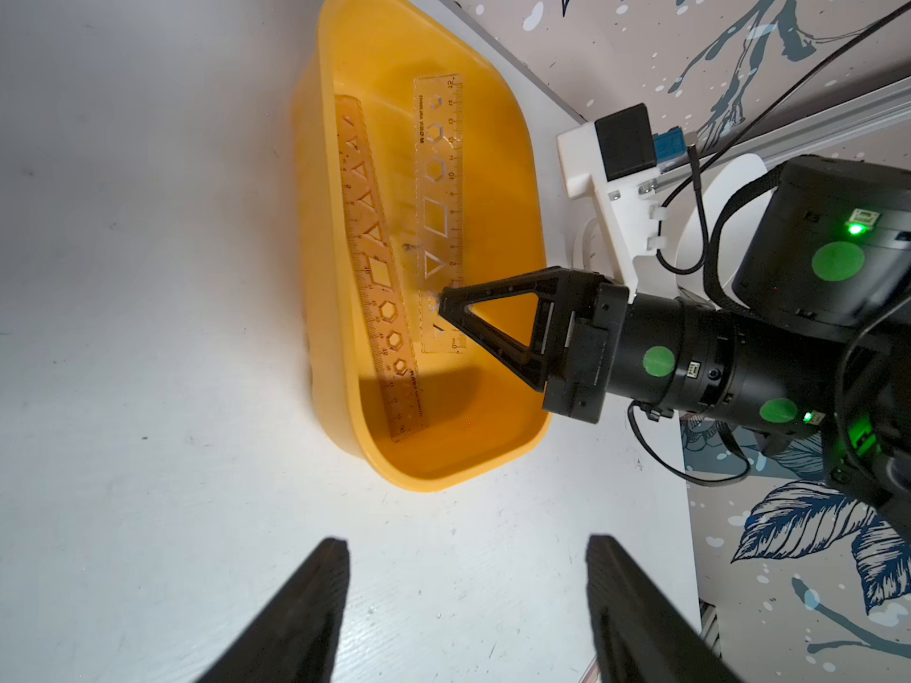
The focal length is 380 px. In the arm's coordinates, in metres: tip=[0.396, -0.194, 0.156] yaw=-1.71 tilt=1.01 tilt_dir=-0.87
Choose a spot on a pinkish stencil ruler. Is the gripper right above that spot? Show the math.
Pinkish stencil ruler: at (378, 267)
Going straight down, the gripper lands at: (261, 488)
Error right in the picture ≈ 0.056 m
Error up in the picture ≈ 0.123 m
Picture right, in the arm's axes = (cos(yaw), sin(yaw)) = (cos(-1.71), sin(-1.71)) = (-0.139, -0.990)
Picture up, in the arm's axes = (-sin(yaw), cos(yaw)) = (0.990, -0.139)
Move = error right * picture right + error up * picture up = 0.056 * (-0.139, -0.990) + 0.123 * (0.990, -0.139) = (0.114, -0.073) m
New position = tip + move = (0.396, -0.194) + (0.114, -0.073) = (0.510, -0.267) m
Length of the move = sqrt(0.114^2 + (-0.073)^2) = 0.135 m
Lined up (within 0.02 m)? 0.135 >= 0.02, so no
